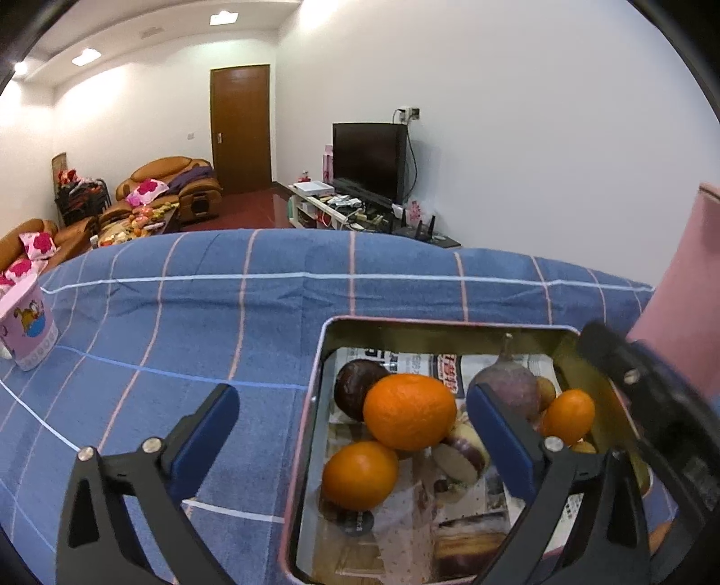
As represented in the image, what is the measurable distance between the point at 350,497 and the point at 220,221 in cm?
328.2

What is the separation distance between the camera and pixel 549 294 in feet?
0.683

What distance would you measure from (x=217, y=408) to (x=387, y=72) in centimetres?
192.4

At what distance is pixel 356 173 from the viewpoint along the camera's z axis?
1.639 metres

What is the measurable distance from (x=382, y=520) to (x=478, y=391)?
0.086m

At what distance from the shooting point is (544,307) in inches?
8.08

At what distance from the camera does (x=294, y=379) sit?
189mm

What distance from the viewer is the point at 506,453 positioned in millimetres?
69

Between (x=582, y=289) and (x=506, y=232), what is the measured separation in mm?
956

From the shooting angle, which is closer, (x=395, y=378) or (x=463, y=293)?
(x=395, y=378)

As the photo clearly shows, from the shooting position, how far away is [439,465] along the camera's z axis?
0.131 m

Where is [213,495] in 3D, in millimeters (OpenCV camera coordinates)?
(-78, 106, 114)

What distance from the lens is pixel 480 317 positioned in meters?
0.206

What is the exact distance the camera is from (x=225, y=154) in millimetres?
3318

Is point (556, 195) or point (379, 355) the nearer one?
point (379, 355)

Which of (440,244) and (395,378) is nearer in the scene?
(395,378)

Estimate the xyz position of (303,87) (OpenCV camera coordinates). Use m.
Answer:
(-0.533, -2.418, 2.288)

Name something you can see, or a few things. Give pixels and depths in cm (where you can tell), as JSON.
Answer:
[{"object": "stem", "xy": [508, 346]}, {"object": "pink cartoon-print cup", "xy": [27, 328]}, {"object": "dark round fruit", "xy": [355, 389], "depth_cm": 15.1}, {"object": "rectangular metal tin", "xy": [314, 405]}, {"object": "small orange", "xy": [568, 416], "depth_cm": 12.9}]
